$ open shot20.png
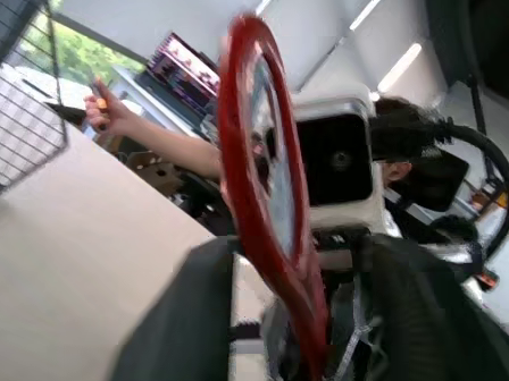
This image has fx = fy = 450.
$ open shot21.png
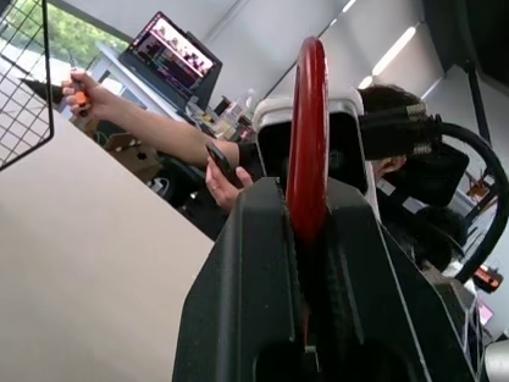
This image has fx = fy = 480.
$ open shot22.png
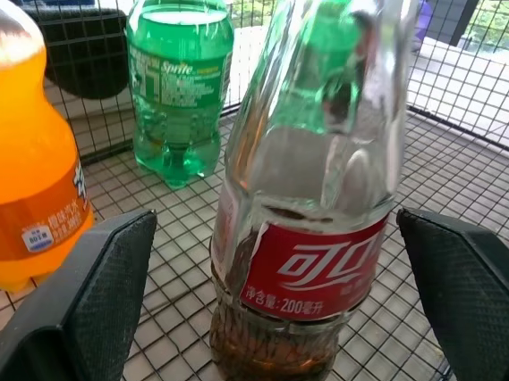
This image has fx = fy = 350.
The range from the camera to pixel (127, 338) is 0.08 meters.
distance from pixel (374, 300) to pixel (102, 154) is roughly 0.24 meters
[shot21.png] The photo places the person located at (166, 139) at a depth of 1.04 meters.
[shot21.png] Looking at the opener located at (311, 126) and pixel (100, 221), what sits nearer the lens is the opener located at (311, 126).
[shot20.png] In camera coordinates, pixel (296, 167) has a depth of 0.12 meters.
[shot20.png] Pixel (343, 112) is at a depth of 0.17 meters.
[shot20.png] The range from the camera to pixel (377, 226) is 0.18 meters.
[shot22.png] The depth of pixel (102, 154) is 0.30 meters.
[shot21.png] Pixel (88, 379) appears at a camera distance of 0.31 meters.
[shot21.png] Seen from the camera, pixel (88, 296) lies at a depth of 0.37 meters.
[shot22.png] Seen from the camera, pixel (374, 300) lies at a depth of 0.22 meters.
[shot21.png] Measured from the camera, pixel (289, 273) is 0.06 meters away.
